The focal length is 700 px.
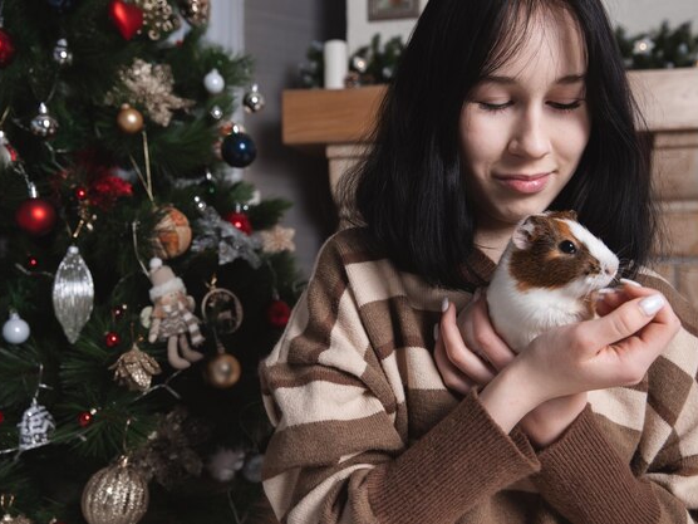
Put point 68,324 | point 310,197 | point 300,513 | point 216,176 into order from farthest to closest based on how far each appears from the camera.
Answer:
point 310,197
point 216,176
point 68,324
point 300,513

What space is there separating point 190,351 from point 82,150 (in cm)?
36

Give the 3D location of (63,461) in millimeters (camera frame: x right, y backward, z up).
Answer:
(-472, -1143, -330)

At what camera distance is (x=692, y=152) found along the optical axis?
5.85 ft

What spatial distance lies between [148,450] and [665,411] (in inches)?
32.6

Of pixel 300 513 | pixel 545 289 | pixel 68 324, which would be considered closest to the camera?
pixel 545 289

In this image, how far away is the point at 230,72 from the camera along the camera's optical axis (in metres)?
1.27

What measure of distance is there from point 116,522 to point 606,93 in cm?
90

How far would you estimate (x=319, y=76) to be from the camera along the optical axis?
1927 millimetres

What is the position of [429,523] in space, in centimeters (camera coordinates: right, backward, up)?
(7, -61, -23)

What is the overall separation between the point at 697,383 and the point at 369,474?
1.27 ft

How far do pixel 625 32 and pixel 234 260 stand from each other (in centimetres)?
119

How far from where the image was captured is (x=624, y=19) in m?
1.86

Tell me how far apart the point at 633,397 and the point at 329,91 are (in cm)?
126

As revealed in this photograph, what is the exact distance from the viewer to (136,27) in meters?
1.05

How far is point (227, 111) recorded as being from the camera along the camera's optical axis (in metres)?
1.24

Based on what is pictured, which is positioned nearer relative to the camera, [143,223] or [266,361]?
[266,361]

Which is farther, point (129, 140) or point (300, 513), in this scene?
point (129, 140)

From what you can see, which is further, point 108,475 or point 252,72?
point 252,72

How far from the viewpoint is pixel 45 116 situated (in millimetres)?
983

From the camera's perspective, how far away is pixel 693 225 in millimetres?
1880

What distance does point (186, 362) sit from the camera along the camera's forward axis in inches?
43.3

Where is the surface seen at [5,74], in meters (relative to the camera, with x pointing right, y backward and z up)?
(-0.49, -0.99, 0.27)
